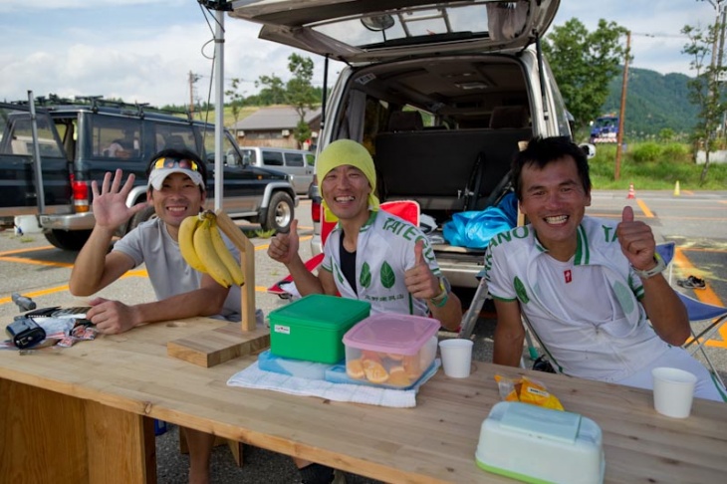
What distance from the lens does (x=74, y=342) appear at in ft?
6.43

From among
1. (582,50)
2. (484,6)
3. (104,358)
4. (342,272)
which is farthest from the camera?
(582,50)

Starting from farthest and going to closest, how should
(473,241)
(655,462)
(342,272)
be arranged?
(473,241) → (342,272) → (655,462)

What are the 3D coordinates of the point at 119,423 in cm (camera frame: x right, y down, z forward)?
(-88, 66, 186)

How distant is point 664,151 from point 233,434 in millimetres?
30247

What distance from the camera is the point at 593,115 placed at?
29.1 meters

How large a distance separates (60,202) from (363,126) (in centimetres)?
422

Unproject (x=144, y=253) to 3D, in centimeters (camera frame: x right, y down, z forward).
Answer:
(-106, 6, 248)

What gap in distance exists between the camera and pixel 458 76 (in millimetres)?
5477

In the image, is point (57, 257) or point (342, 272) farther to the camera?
point (57, 257)

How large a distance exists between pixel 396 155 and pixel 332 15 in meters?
2.45

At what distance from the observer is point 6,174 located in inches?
245

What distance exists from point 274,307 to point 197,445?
294 cm

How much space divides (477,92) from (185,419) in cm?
616

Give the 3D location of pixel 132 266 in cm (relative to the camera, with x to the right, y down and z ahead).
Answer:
(-112, 12, 251)

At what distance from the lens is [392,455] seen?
1180mm

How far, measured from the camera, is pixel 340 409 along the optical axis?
4.63 ft

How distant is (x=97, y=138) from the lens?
22.8 ft

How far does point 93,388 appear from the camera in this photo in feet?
5.10

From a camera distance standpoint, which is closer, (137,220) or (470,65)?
(470,65)

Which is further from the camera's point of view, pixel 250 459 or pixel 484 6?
pixel 484 6

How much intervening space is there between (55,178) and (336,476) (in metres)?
6.11

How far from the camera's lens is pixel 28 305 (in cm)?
232
